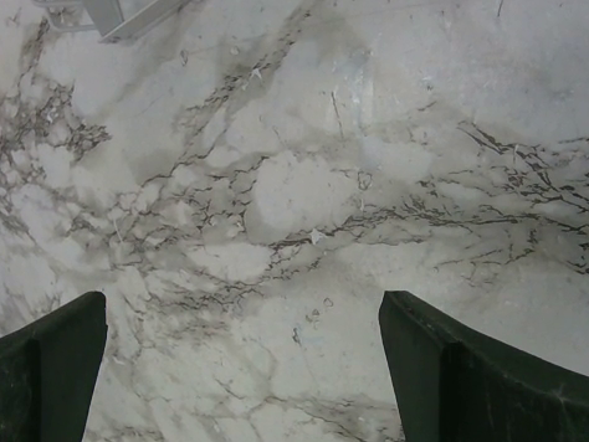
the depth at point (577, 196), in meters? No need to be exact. 0.18 m
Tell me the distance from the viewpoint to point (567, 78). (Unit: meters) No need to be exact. 0.18 m
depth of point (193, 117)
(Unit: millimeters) 298 mm
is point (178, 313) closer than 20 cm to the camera nope
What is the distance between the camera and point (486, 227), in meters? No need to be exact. 0.21 m
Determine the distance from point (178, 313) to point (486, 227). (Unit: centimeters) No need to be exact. 23 cm
